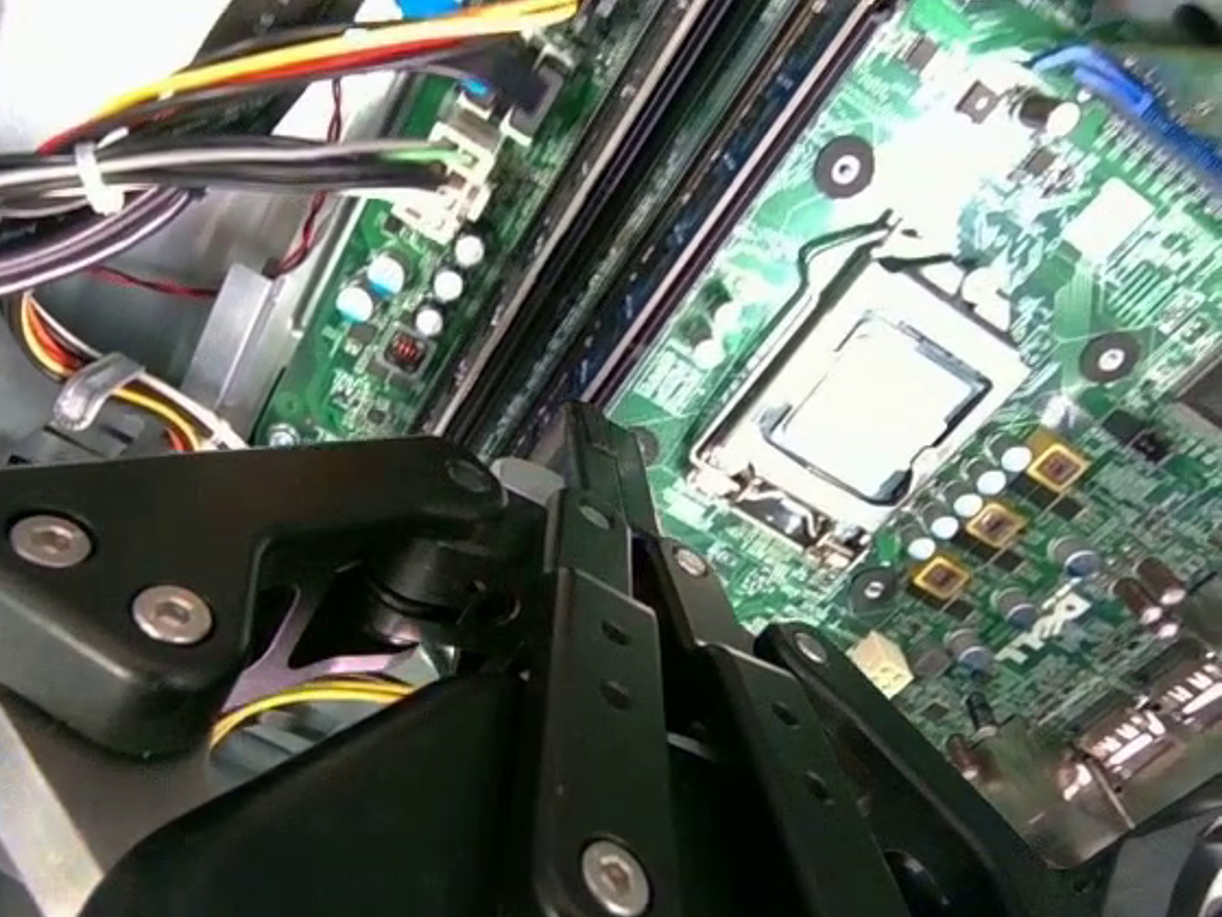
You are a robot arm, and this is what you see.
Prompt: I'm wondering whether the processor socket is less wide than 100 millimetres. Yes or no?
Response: Yes

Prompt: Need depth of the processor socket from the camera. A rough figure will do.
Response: 188 millimetres

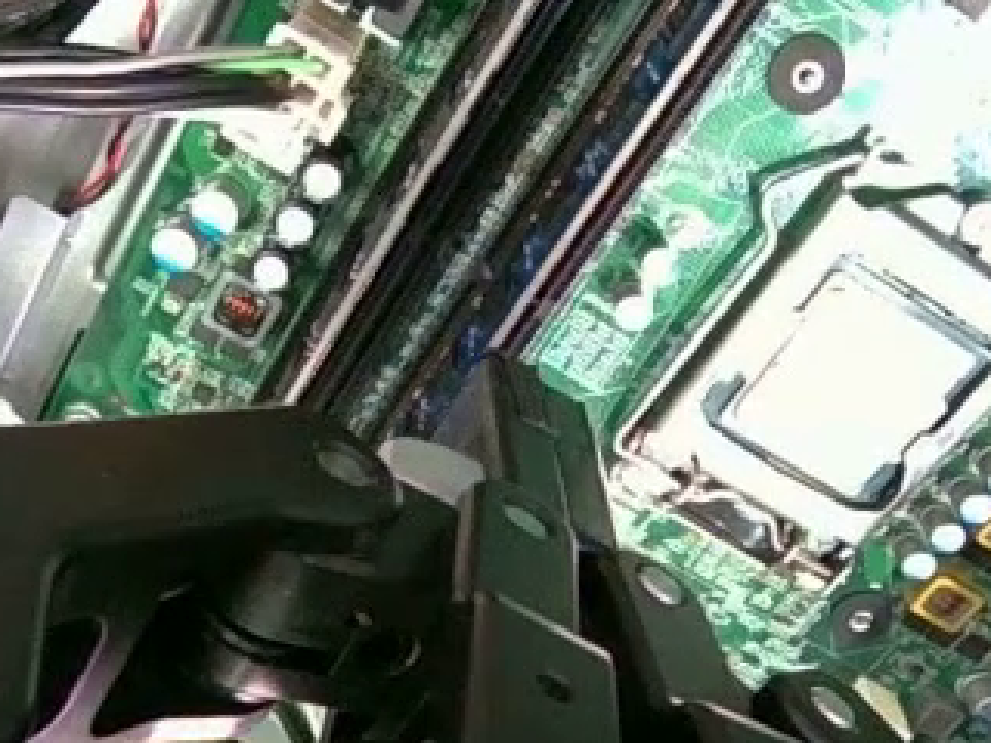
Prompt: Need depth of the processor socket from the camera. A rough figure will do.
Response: 205 millimetres

